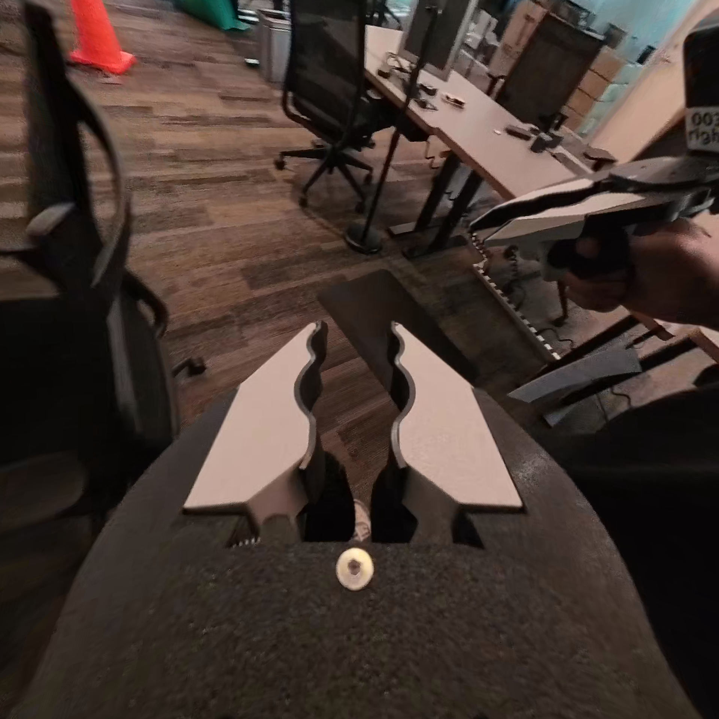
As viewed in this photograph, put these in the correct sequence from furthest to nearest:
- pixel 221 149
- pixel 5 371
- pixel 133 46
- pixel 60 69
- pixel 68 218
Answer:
pixel 133 46 > pixel 221 149 > pixel 5 371 > pixel 60 69 > pixel 68 218

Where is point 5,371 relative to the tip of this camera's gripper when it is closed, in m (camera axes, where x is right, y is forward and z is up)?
(-0.757, 0.493, -0.040)

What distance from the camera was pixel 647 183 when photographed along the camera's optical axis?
0.214 metres

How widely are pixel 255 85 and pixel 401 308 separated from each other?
8.174ft

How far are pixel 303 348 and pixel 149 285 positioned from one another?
1584 mm

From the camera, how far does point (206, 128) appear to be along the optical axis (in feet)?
6.821

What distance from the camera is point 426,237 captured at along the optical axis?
207.6 centimetres

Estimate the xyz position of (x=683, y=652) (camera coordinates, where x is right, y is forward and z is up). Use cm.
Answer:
(17.1, 15.9, -15.4)

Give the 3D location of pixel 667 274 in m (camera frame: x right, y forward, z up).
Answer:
(0.247, 0.242, 0.068)

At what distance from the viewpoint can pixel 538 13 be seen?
4085 mm

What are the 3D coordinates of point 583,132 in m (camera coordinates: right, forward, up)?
(3.096, 4.174, 3.143)

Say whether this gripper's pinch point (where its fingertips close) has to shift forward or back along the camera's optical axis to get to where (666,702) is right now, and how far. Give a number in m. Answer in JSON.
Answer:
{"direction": "back", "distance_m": 0.112}

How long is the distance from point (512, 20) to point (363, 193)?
478.4cm

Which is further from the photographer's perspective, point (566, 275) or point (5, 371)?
point (5, 371)

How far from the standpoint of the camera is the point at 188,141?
1.950 m

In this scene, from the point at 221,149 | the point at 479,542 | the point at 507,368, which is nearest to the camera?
the point at 479,542

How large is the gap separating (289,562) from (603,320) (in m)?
2.677

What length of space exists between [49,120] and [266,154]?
83.58 inches

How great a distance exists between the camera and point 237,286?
147.9cm

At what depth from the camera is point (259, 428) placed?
81 mm

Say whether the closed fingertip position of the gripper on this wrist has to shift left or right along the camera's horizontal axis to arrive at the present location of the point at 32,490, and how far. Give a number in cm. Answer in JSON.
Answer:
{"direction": "left", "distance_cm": 47.8}

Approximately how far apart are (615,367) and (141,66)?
361.2cm

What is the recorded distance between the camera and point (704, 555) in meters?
0.169

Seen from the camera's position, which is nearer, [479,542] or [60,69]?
[479,542]

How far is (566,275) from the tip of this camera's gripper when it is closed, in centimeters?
23.6

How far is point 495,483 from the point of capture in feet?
0.221

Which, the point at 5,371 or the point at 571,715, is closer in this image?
the point at 571,715
